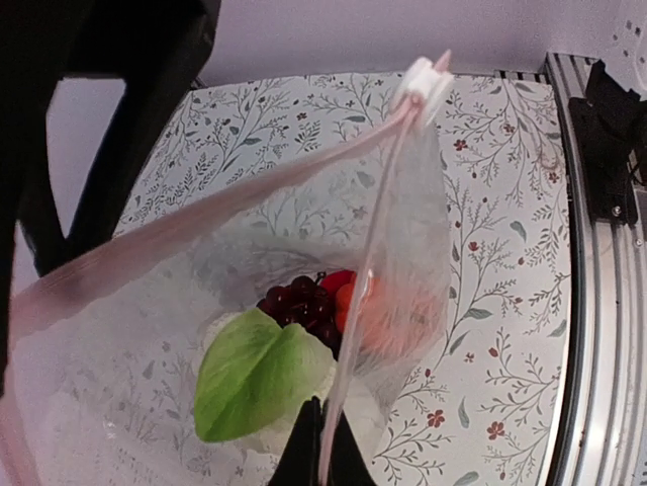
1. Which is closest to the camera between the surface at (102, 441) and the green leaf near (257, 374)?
green leaf near (257, 374)
